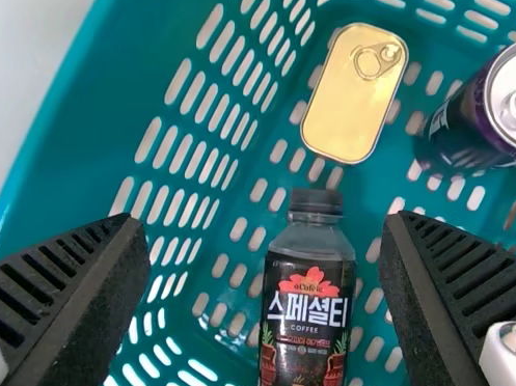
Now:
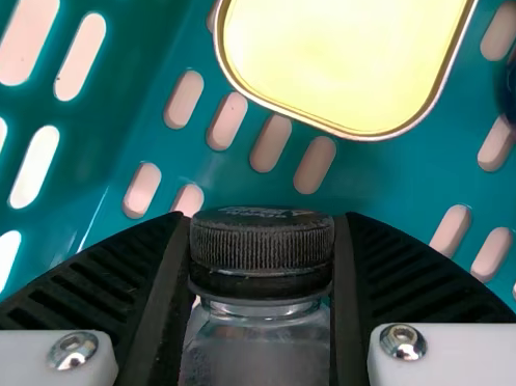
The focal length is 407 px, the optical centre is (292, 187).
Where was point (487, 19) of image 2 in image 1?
[406, 118]
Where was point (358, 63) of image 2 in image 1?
[348, 138]
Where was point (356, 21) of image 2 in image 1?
[347, 124]
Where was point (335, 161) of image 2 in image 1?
[343, 176]
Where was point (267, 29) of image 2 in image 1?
[318, 127]
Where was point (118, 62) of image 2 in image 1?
[258, 136]
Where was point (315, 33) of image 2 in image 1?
[333, 128]
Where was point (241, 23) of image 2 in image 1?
[309, 125]
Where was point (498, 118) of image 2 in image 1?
[415, 159]
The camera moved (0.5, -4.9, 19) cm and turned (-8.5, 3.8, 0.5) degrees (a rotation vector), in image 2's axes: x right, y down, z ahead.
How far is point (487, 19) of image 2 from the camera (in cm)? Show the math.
Same point in image 1: (406, 118)
Lens distortion: small
Without the rotation = (406, 118) rotated by (8.5, -3.8, -0.5) degrees = (380, 55)
Shift in x = 380 − 487 = -107 px
Pixels from centre = 380 − 292 = 88 px
Depth = (focal length × move right − pixels from centre × move ahead) ÷ shift = (407 × 0.5 − 88 × 19) ÷ (-107) = (203.5 − 1672) ÷ (-107) = -1468.5 ÷ (-107) = 13.7 cm
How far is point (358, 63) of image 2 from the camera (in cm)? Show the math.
Same point in image 1: (348, 138)
Lens distortion: small
Without the rotation = (348, 138) rotated by (8.5, -3.8, -0.5) degrees = (321, 75)
Shift in x = 321 − 358 = -37 px
Pixels from centre = 321 − 292 = 29 px
Depth = (focal length × move right − pixels from centre × move ahead) ÷ shift = (407 × 0.5 − 29 × 19) ÷ (-37) = (203.5 − 551) ÷ (-37) = -347.5 ÷ (-37) = 9.4 cm
